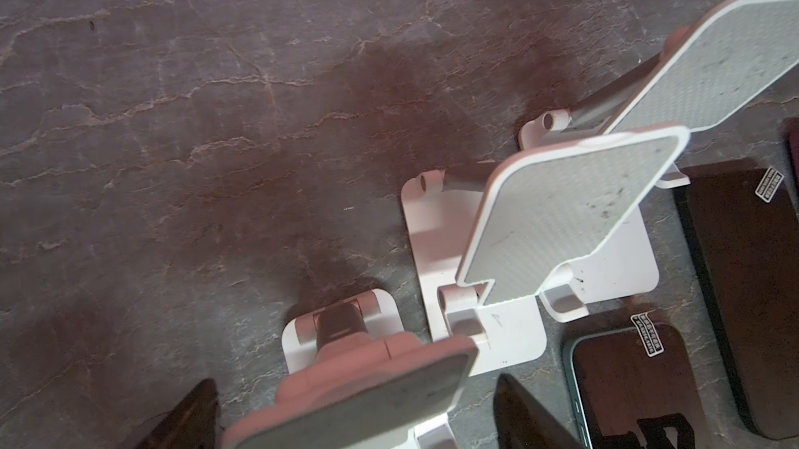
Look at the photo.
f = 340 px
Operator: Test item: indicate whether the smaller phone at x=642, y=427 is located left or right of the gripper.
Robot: right
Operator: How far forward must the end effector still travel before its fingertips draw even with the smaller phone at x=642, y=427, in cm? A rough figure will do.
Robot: 5
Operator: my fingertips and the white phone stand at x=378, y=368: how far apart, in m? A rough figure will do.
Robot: 0.02
